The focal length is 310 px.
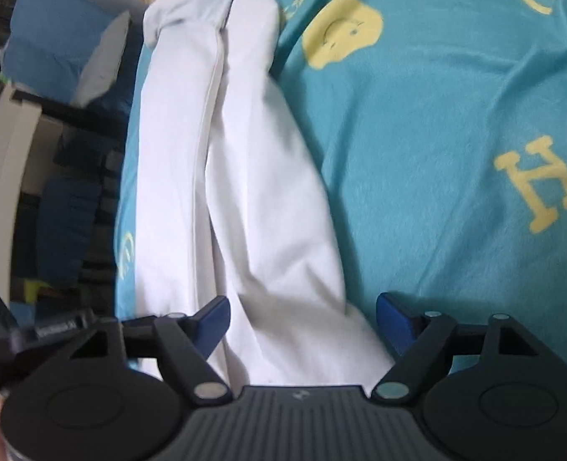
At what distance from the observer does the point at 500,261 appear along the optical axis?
0.118 metres

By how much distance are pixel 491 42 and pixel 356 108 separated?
0.099m

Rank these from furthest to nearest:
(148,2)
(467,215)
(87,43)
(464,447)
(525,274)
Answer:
(87,43) > (148,2) > (467,215) > (525,274) > (464,447)

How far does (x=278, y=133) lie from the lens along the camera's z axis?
186 mm

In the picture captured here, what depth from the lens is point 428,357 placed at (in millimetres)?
66

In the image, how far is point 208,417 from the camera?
0.160 feet

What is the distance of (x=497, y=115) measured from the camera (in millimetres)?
123

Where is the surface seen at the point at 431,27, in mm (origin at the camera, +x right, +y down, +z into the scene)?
(93, -131, 151)

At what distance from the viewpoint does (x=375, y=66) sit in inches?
6.75

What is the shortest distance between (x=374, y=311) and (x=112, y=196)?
4.322ft

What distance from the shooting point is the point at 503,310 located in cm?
11.4

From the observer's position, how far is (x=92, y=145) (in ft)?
3.341

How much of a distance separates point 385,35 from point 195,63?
0.201 meters

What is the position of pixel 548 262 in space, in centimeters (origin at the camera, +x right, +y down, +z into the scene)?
(12.0, 1.5, 10.2)

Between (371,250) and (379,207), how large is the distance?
0.024m

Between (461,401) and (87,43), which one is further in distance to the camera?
(87,43)

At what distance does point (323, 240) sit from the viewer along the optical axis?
167 millimetres

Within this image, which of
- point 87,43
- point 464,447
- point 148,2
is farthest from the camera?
point 87,43

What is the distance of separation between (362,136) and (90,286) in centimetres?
159.6

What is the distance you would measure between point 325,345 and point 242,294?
6.0cm

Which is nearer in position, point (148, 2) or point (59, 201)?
point (148, 2)

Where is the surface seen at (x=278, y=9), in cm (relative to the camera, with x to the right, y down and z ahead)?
(-0.7, -20.3, 23.3)

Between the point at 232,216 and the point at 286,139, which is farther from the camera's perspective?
the point at 232,216
